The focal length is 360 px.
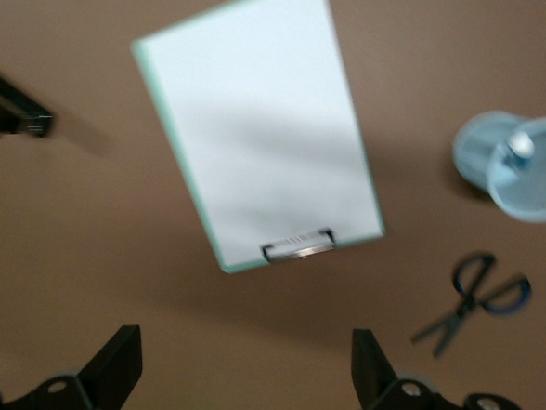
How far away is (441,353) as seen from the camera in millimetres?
493

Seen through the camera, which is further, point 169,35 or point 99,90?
point 99,90

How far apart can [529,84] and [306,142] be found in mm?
246

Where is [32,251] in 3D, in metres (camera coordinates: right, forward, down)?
(-0.356, 0.526, 0.069)

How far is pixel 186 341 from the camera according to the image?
541mm

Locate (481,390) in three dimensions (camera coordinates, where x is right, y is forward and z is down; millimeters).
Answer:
(295, 503, 263)

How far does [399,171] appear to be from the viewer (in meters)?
0.43

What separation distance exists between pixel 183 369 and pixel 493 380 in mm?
453

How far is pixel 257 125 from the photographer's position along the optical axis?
1.408 ft

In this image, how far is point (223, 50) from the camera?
409 millimetres

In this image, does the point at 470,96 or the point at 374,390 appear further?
the point at 470,96

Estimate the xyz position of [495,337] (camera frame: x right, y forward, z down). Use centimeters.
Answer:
(29.8, 47.6, 17.8)

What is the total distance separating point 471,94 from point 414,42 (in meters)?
0.09

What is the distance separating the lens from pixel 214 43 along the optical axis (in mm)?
408

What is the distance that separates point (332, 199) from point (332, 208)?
0.47 inches

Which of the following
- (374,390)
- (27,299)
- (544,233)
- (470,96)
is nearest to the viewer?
(374,390)

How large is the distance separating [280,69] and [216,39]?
80mm

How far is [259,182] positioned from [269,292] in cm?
15.7

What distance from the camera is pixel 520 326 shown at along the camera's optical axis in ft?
1.53

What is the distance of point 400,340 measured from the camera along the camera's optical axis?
495 mm

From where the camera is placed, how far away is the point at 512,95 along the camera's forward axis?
38.8 cm

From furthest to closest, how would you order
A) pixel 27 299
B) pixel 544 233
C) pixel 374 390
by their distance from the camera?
pixel 27 299 → pixel 544 233 → pixel 374 390

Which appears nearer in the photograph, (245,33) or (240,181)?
(245,33)
